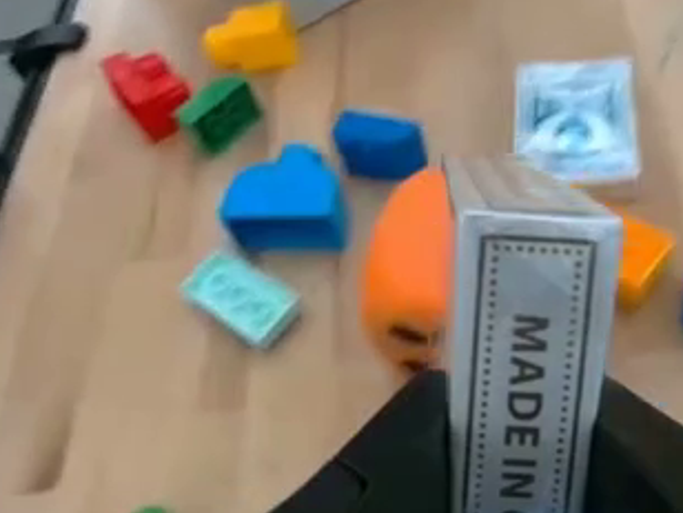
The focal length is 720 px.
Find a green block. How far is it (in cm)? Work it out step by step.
Position in the image: (218, 114)
Edges: (193, 134), (250, 88)
Size in pixels = √((250 − 193)² + (134 − 88)²) = 73 px
Actual size ≈ 4.6 cm
Depth = focal length × actual size ÷ size in pixels = 720 × 4.6 ÷ 73 = 45.4 cm
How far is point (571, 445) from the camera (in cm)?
8.6
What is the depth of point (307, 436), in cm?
34.0
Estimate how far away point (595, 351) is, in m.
0.083
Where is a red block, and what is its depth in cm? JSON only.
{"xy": [149, 89], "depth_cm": 45.8}
